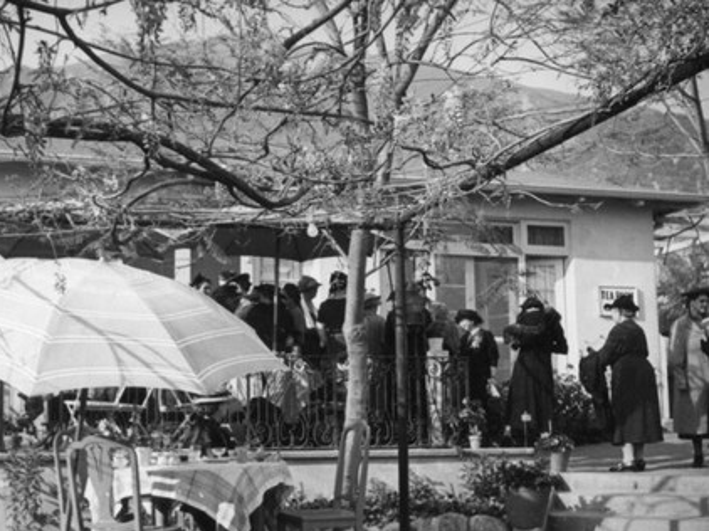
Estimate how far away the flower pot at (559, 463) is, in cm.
1089.1
